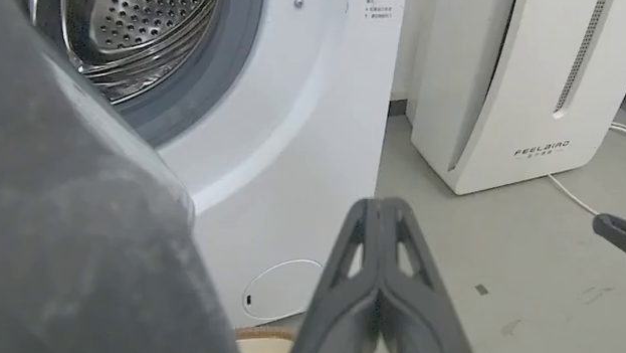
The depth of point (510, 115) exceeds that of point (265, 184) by 29.0 cm.
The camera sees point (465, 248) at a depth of 83.8 cm.
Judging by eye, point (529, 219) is 90.1 cm from the camera.
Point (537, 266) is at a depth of 81.1 cm.
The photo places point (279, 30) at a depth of 45.8 cm.
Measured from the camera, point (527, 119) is 84.7 cm away.
